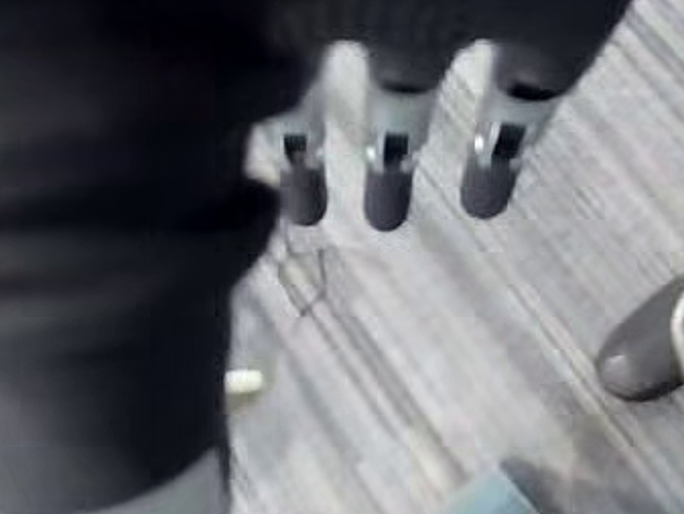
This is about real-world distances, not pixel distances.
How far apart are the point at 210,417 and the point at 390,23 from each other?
53mm

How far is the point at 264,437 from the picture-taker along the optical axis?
67.4 cm

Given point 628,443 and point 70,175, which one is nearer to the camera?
point 70,175

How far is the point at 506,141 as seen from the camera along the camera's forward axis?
15.4 centimetres

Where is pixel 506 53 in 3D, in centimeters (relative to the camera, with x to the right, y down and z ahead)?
(2.9, -3.5, 10.8)

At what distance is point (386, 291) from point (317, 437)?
0.18 m

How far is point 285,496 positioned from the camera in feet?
2.17

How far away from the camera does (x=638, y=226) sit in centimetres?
47.1

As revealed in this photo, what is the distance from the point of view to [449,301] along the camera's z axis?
55.6 centimetres

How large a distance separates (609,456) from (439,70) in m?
0.46

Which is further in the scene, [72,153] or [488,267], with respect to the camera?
[488,267]

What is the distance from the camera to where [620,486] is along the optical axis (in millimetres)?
477

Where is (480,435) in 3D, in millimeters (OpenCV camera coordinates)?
(126, 163, 541)

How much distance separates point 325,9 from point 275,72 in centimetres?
1.7

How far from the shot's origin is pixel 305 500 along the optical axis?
64.7cm

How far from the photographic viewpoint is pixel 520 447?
1.710ft

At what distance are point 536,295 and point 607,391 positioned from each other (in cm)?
9.8

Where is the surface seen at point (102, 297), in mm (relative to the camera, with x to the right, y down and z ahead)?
(-19, 3, 51)

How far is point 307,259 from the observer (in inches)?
25.19

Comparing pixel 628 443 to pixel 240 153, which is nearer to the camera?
pixel 240 153
